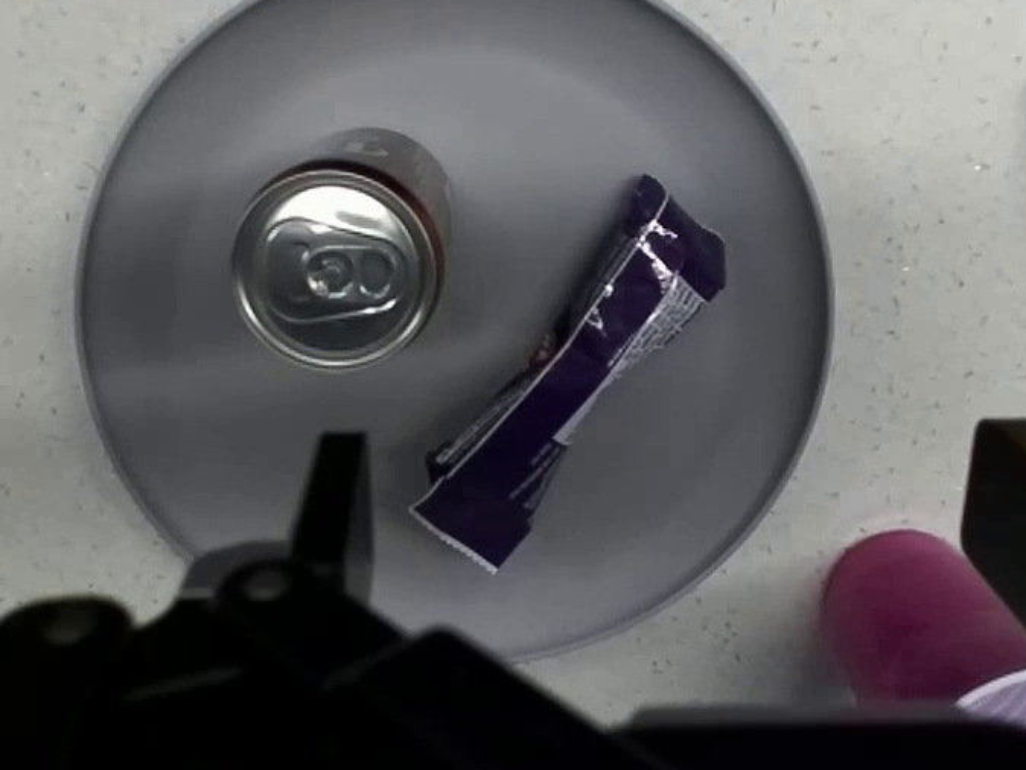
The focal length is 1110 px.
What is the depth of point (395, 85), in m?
0.377
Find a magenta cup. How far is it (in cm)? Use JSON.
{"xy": [915, 617], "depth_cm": 37.1}
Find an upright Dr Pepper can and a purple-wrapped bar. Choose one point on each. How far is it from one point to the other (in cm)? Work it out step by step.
Upright Dr Pepper can: at (338, 265), depth ~ 29.0 cm
Purple-wrapped bar: at (571, 372), depth ~ 37.3 cm
Gap across the image ~ 7.5 cm
Depth gap = 37.3 - 29.0 = 8.3 cm
Straight-line distance = sqrt(gap across the image**2 + depth gap**2) = sqrt(7.5**2 + 8.3**2) = 11.2 cm
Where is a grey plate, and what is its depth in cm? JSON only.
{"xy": [694, 466], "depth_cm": 41.6}
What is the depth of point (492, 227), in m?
0.392
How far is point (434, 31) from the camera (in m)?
0.370
